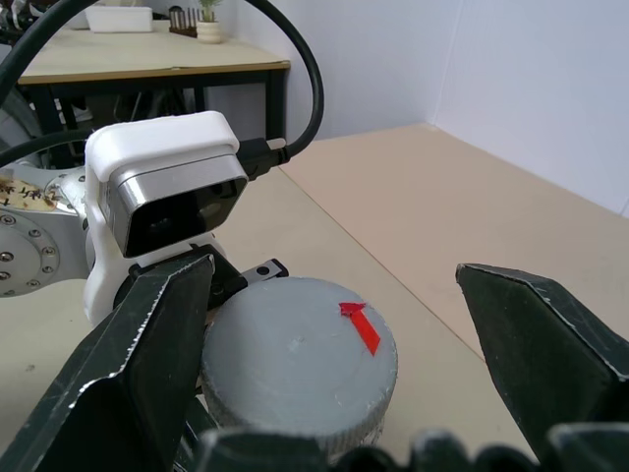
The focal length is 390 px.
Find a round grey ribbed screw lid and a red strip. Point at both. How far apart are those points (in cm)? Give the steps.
Round grey ribbed screw lid: at (289, 366), depth ~ 8.9 cm
Red strip: at (352, 310), depth ~ 10.3 cm
Difference across the image ~ 1.9 cm
Depth difference = 10.3 - 8.9 = 1.4 cm
Distance = sqrt(difference across the image**2 + depth difference**2) = sqrt(1.9**2 + 1.4**2) = 2.4 cm
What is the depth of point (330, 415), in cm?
8.0
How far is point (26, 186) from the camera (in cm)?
18.2
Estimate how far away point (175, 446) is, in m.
0.070
